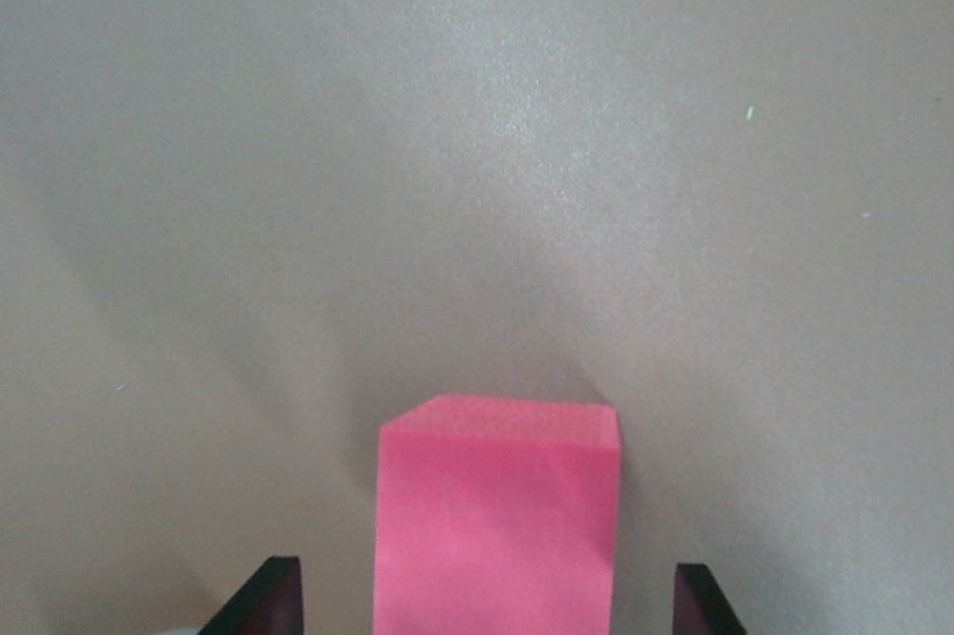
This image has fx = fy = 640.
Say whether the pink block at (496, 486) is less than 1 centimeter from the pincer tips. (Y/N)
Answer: N
